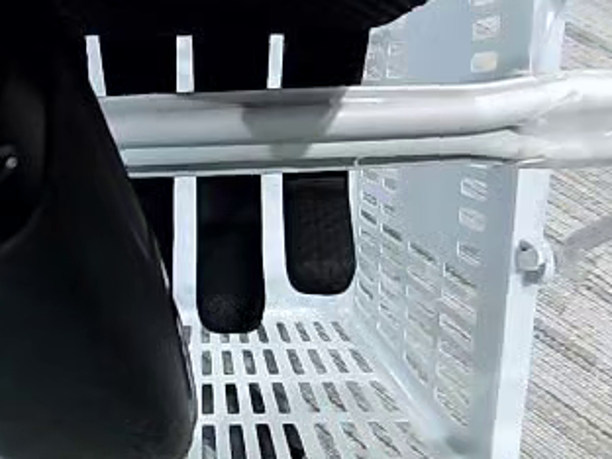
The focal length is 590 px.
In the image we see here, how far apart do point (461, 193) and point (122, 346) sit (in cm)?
24.6

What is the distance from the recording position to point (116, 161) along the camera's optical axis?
7.1cm

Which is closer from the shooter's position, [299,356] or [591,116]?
[591,116]

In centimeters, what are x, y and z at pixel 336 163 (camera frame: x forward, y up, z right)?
(11.1, 1.2, 0.5)

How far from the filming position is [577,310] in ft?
2.182

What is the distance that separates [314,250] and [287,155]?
0.031 m

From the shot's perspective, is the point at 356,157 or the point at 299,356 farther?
the point at 299,356

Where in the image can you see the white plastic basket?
(422, 377)

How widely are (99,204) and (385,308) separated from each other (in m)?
0.331

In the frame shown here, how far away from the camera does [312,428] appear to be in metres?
0.339

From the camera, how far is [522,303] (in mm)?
273

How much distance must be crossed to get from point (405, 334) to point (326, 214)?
9.86 inches

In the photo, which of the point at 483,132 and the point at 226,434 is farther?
the point at 226,434

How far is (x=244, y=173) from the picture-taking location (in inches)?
4.18

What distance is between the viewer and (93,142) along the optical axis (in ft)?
0.209

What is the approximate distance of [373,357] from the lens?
1.284 ft

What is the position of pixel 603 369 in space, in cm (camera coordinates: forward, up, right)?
(64.8, -13.5, 27.9)

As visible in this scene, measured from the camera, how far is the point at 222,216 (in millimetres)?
118
